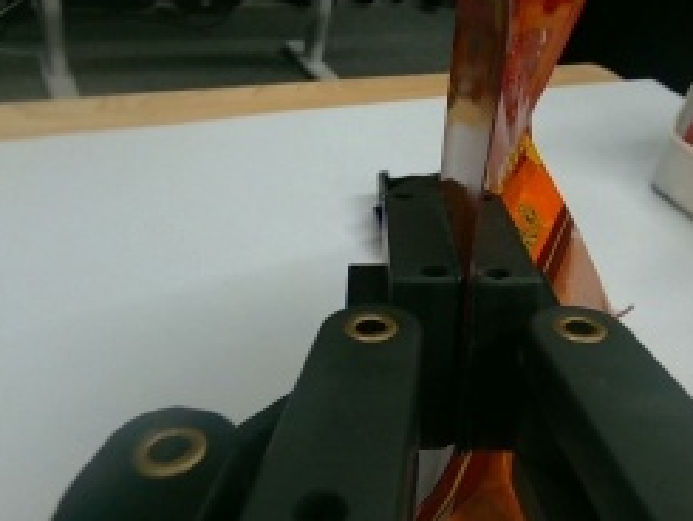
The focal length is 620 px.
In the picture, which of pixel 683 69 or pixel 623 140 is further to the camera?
pixel 683 69

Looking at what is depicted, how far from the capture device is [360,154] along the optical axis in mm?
446

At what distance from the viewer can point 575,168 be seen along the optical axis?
19.54 inches

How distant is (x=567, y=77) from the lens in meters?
0.681

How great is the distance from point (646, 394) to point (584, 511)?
15 millimetres

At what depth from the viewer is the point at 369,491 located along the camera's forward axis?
5.3cm

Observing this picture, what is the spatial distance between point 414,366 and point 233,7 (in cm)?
237.3

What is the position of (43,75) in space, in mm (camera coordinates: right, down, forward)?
(-796, -491, 1684)

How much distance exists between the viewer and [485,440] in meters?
0.087

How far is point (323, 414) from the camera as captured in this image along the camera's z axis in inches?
2.45

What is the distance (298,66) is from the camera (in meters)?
2.033

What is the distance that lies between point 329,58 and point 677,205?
178.4 cm

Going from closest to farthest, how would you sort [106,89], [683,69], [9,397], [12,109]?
[9,397] < [12,109] < [683,69] < [106,89]

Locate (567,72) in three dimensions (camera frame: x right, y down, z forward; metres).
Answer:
(0.260, -0.222, 0.701)

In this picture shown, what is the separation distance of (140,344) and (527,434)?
23.9cm

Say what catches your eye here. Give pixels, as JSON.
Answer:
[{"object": "bag", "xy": [513, 97]}]

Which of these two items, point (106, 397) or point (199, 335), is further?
point (199, 335)

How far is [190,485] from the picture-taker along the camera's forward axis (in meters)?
0.056
